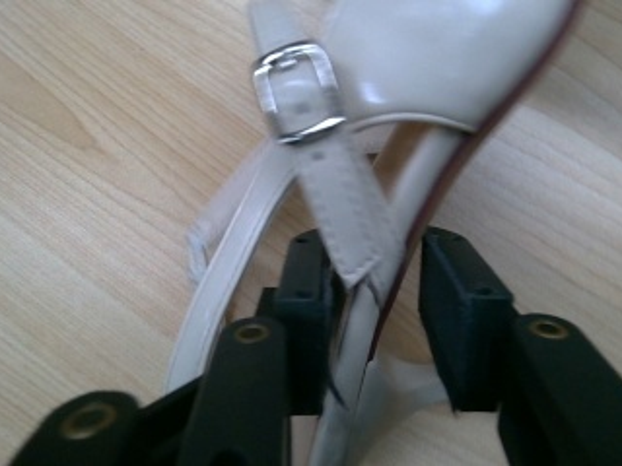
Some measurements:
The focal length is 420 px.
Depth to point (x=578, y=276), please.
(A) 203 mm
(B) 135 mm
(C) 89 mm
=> (B)
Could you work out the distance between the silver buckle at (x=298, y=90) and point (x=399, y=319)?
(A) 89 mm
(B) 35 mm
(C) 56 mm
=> (A)
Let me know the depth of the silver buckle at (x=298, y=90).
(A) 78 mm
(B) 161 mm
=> (A)
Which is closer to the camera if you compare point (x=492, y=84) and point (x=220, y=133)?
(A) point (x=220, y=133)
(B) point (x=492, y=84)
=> (B)
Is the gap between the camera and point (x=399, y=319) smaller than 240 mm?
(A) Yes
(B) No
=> (A)
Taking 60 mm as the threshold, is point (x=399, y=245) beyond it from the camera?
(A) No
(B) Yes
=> (B)
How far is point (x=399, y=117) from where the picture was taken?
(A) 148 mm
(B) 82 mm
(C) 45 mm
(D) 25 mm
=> (B)
